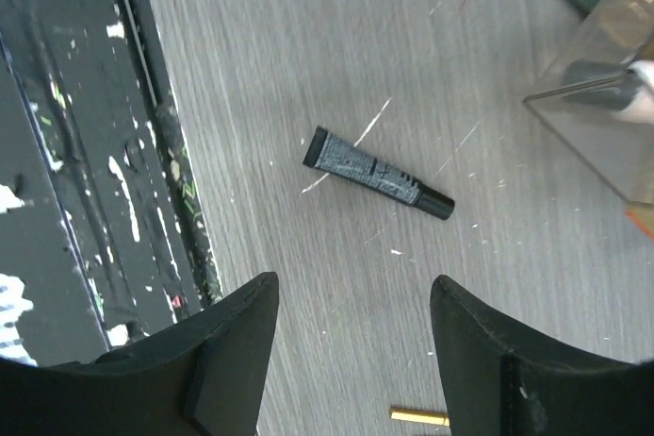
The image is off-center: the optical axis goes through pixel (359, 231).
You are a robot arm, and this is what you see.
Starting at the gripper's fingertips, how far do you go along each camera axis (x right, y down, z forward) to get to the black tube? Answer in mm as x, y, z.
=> (-12, -63, 103)
